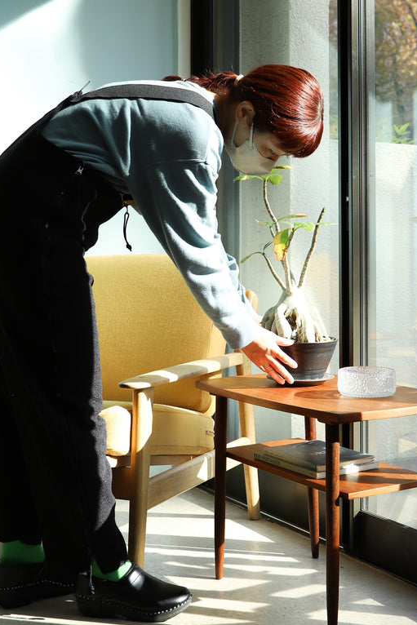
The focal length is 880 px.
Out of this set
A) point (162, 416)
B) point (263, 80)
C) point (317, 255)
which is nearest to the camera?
point (263, 80)

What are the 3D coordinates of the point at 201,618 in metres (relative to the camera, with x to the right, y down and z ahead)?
(-0.02, 0.72, 2.08)

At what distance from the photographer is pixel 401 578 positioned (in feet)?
7.58

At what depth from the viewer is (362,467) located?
82.2 inches

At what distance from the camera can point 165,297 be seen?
2.76 metres

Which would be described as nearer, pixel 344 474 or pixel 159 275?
pixel 344 474

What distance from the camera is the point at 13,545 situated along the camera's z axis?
7.17ft

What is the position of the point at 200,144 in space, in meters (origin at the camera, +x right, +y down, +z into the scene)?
(-0.02, -0.35, 1.79)

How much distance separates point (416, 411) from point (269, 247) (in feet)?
4.08

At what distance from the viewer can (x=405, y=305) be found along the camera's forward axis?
7.77 ft

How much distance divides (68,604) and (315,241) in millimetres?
1164

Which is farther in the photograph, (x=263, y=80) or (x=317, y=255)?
(x=317, y=255)

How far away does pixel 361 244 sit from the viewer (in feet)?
8.17

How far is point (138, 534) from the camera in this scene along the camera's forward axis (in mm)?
2198

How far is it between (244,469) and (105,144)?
1.37 m

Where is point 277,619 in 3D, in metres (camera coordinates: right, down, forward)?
(0.16, 0.72, 2.07)

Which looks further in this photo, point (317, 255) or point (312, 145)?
point (317, 255)

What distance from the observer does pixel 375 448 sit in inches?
99.0

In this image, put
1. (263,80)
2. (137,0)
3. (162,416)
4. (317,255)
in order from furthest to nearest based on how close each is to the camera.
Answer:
(137,0) → (317,255) → (162,416) → (263,80)

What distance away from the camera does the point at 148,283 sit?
2800 mm

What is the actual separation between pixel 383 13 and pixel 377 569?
1.53m

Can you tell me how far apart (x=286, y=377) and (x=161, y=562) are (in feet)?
2.61

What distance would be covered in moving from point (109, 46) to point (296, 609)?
213 cm
